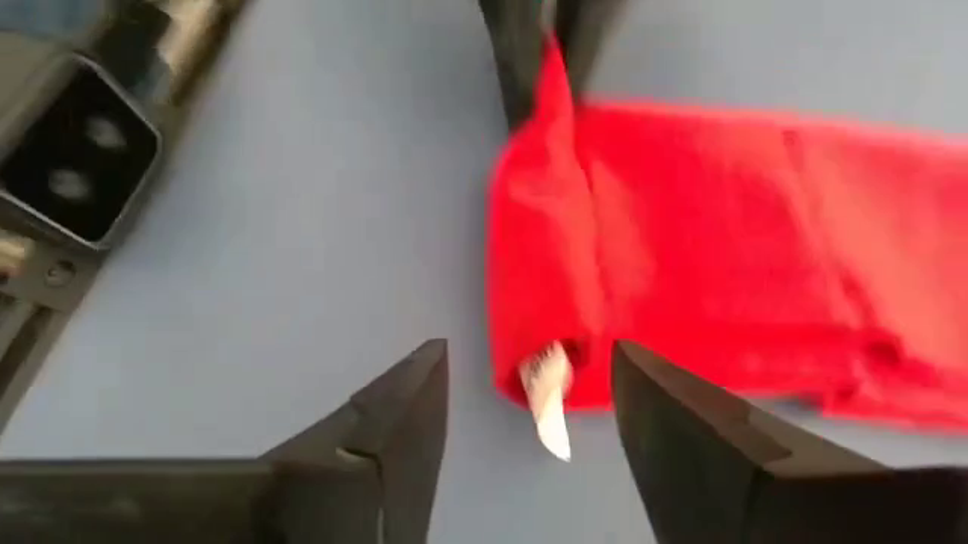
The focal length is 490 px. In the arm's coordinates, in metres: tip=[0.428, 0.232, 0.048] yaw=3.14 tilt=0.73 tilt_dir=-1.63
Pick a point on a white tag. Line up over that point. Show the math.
White tag: at (546, 398)
Going straight down, the gripper lands at: (517, 379)
Offset right in the picture: about 0.008 m
Offset up in the picture: about -0.005 m
Picture right, in the arm's axes = (cos(yaw), sin(yaw)) = (cos(3.14), sin(3.14)) = (-1.000, 0.002)
Picture up, in the arm's axes = (-sin(yaw), cos(yaw)) = (-0.002, -1.000)
Move = offset right * picture right + offset up * picture up = 0.008 * (-1.000, 0.002) + (-0.005) * (-0.002, -1.000) = (-0.008, 0.005) m
Target = tip + move = (0.428, 0.232) + (-0.008, 0.005) = (0.420, 0.237) m
Distance to move = sqrt((-0.008)^2 + 0.005^2) = 0.009 m
Lined up before the move (within 0.02 m)? 0.009 < 0.02, so yes
